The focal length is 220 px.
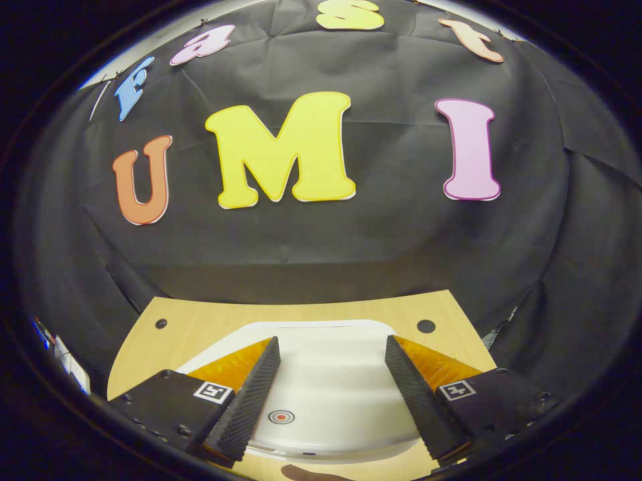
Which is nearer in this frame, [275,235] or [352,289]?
[275,235]

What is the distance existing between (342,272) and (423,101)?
1.774ft

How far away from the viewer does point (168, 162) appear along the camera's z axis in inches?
17.62

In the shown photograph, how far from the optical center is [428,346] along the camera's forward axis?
438mm

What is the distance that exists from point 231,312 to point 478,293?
2.781 feet

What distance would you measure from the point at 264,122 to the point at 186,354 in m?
0.724

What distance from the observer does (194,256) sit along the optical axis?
1.889 ft

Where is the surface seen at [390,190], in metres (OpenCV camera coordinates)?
(0.156, -0.131, 0.458)

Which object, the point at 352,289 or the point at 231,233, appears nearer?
the point at 231,233

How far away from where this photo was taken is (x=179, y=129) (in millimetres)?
406

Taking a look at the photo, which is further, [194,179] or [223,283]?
[223,283]

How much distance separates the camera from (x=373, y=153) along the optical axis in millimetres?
425

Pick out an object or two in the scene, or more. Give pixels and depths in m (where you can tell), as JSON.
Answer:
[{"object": "smooth white lid", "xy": [332, 381]}, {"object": "desktop", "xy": [305, 310], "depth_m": 0.617}]

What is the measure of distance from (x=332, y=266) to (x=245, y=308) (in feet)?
1.105

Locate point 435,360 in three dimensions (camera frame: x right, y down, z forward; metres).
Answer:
(0.065, 0.079, 0.093)

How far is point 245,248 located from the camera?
0.561 m

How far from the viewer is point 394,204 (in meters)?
0.472

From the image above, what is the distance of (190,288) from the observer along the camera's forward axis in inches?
25.36
